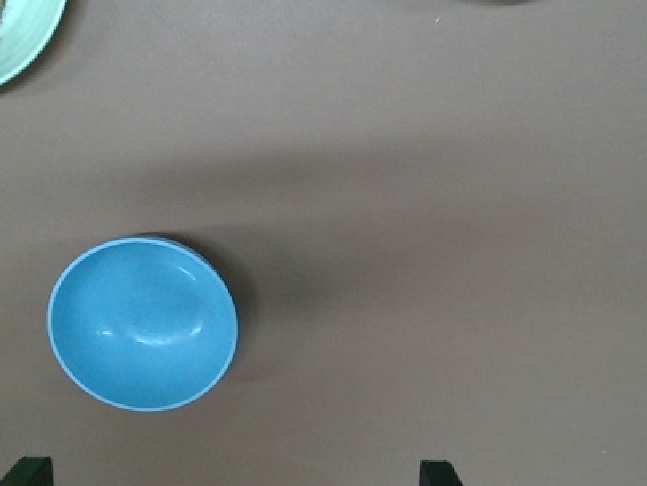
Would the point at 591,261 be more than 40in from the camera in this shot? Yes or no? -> no
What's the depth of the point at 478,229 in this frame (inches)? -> Somewhere near 19.4in.
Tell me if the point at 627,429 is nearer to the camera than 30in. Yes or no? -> yes
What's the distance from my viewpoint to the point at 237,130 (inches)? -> Approximately 17.9in.
